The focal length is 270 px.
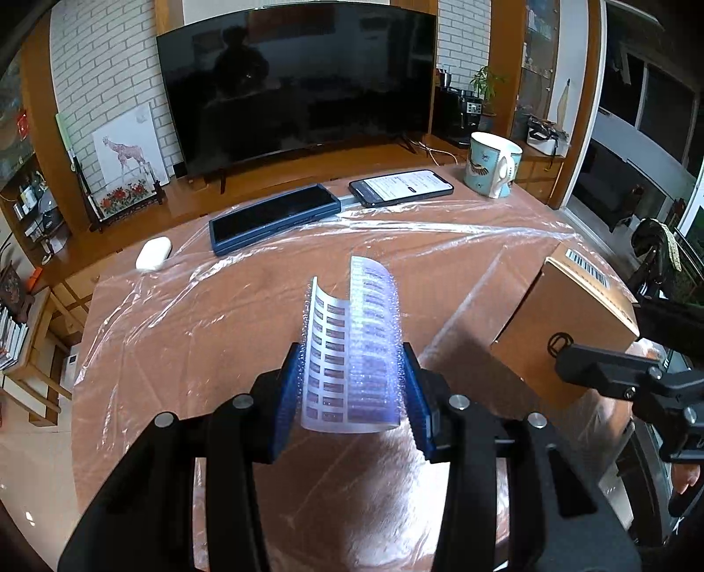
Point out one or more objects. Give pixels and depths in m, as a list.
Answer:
- table (176,352): 0.198 m

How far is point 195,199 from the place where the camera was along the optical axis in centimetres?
100.0

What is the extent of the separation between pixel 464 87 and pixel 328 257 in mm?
2001

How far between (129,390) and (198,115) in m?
1.09

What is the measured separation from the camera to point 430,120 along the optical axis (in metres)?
1.21

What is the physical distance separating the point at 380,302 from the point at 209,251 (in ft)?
0.82

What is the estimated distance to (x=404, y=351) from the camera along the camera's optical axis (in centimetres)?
10.5

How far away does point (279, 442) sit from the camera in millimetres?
70

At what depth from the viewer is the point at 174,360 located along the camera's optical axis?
192 millimetres

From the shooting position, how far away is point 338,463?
146 mm

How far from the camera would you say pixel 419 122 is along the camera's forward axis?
120.0 centimetres

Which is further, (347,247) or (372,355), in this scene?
(347,247)

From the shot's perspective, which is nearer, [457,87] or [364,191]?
[364,191]

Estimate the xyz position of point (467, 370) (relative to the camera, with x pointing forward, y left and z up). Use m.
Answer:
(0.187, -0.091, -0.063)

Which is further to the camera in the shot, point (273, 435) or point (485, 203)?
point (485, 203)

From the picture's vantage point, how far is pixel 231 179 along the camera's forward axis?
1088mm

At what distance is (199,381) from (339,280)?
152mm

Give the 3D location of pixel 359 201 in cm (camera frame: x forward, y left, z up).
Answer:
(33.5, -1.3, 11.1)
